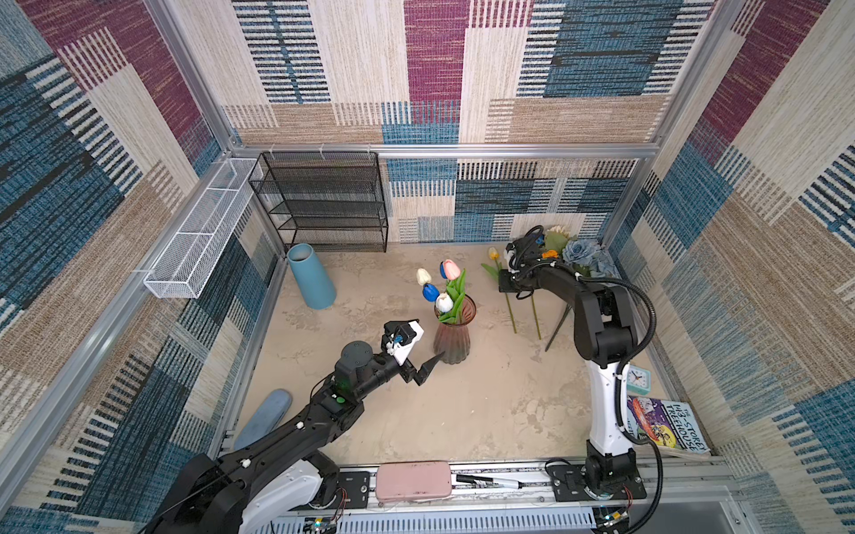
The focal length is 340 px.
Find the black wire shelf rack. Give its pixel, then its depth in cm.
(335, 201), 113.2 cm
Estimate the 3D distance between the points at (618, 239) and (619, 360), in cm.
74.0
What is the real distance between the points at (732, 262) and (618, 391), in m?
0.429
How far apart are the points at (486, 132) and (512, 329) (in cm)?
57.7
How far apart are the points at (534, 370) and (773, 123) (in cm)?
73.3
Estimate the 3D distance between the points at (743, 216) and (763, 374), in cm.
32.9
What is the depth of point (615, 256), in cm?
123.6
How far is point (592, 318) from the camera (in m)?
0.613
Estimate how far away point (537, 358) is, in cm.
95.6
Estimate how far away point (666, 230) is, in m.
0.967
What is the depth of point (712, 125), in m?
0.800
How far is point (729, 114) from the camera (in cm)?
75.3
